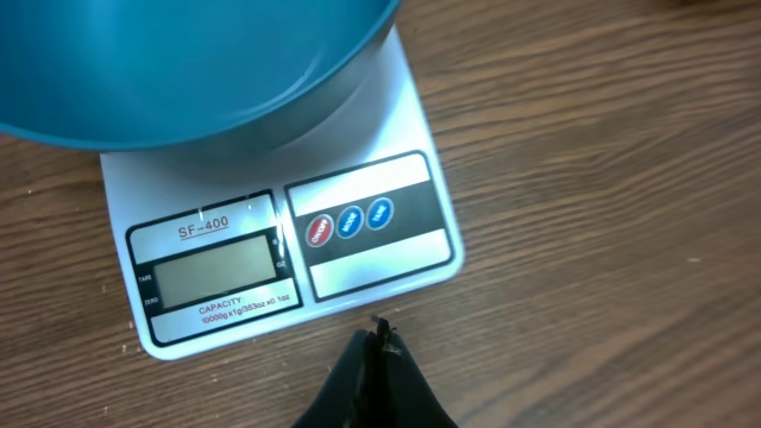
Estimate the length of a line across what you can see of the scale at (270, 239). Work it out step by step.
True size ≈ 15.3 cm
Edges: (116, 245), (435, 150)
Size in the image = sqrt((435 - 116)^2 + (245 - 150)^2) = 333 px
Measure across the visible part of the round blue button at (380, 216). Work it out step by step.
True size ≈ 1.4 cm
Edges: (380, 197), (380, 228)
Size in the image = 228 - 197 = 31 px
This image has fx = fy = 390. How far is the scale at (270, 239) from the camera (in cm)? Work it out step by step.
Depth = focal length * true size / size in the image = 390 * 15.3 / 333 = 17.9 cm
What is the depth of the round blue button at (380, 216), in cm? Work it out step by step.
Depth = focal length * true size / size in the image = 390 * 1.4 / 31 = 17.6 cm
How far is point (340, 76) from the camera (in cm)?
11.1
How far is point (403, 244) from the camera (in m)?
0.181
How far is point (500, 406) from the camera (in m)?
0.185
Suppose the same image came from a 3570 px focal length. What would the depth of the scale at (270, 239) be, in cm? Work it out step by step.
Depth = focal length * true size / size in the image = 3570 * 15.3 / 333 = 164.0 cm
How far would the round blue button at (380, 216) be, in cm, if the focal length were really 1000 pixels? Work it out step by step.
Depth = focal length * true size / size in the image = 1000 * 1.4 / 31 = 45.2 cm
